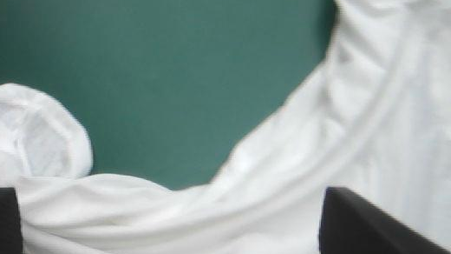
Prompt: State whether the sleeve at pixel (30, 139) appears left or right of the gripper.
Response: From the hand's current position, the sleeve at pixel (30, 139) is to the left.

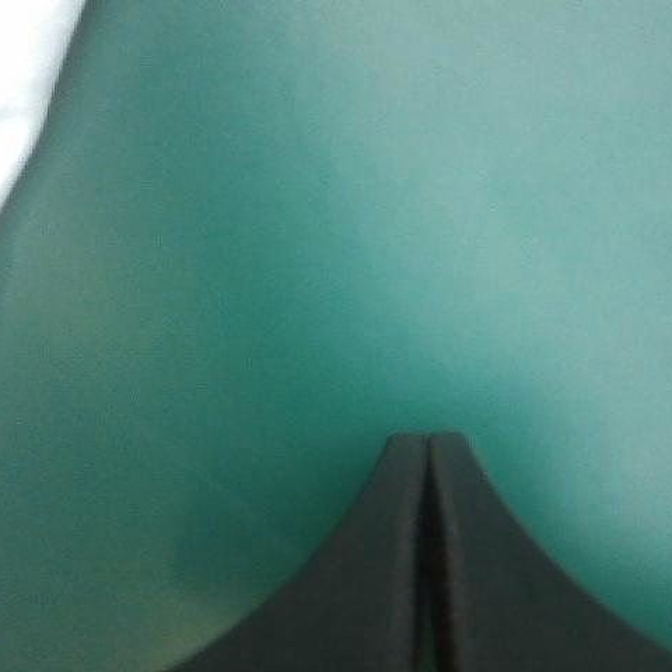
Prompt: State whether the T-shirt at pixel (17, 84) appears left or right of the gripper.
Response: From the hand's current position, the T-shirt at pixel (17, 84) is to the left.

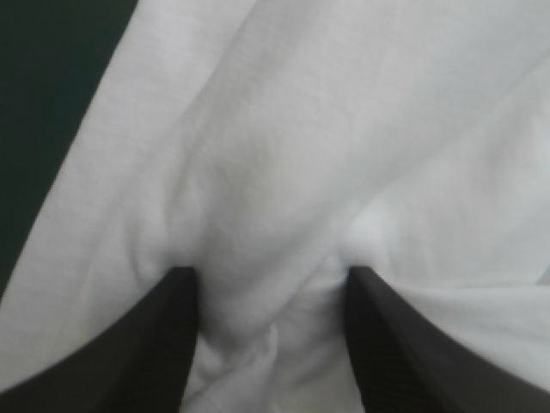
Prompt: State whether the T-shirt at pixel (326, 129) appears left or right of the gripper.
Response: From the hand's current position, the T-shirt at pixel (326, 129) is to the right.

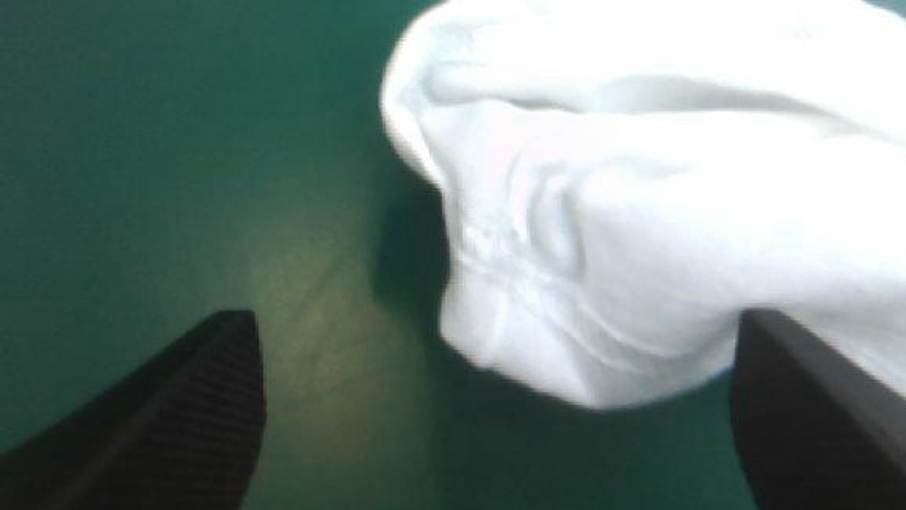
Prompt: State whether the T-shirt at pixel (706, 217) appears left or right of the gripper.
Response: From the hand's current position, the T-shirt is to the right.

